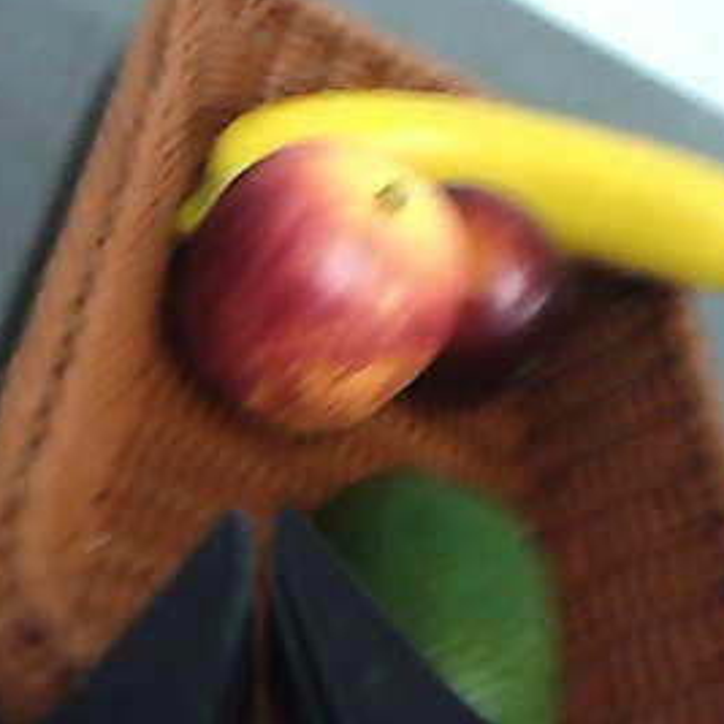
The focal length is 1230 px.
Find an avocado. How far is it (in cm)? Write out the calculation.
Pixel: (456, 600)
Endpoints: (376, 479), (555, 693)
Size in pixels = √((555 − 376)² + (693 − 479)²) = 279 px
True size ≈ 5.6 cm
Distance from the camera = focal length × true size ÷ size in pixels = 1230 × 5.6 ÷ 279 = 24.7 cm
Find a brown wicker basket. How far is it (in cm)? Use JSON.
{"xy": [44, 497], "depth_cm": 20.8}
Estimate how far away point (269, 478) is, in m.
0.317
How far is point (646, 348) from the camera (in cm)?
37.6
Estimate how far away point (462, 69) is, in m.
0.617
